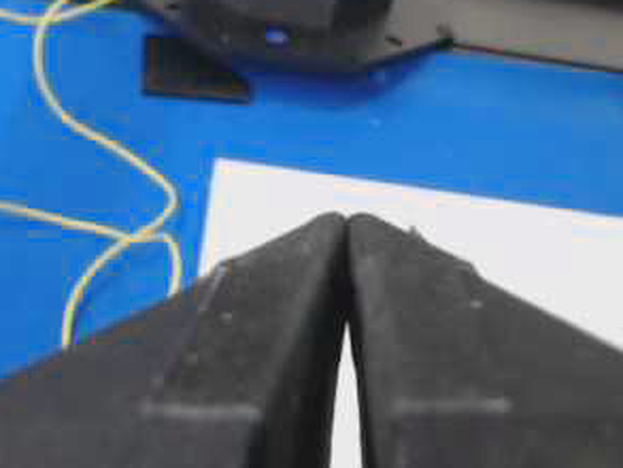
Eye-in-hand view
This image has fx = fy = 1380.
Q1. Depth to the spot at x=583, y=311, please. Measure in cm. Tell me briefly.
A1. The spot at x=583, y=311 sits 62.8 centimetres from the camera.

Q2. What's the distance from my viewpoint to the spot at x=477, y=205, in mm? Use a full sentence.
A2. Looking through the camera, the spot at x=477, y=205 is about 690 millimetres away.

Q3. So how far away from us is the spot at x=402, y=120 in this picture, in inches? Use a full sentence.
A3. The spot at x=402, y=120 appears at a camera distance of 29.7 inches.

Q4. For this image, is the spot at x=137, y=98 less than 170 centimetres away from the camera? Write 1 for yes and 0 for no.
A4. 1

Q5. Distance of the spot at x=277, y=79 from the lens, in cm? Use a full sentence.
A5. The spot at x=277, y=79 has a depth from the camera of 76.6 centimetres.

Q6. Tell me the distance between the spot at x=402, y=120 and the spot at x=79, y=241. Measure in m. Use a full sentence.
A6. The spot at x=402, y=120 and the spot at x=79, y=241 sit about 0.217 metres from each other.

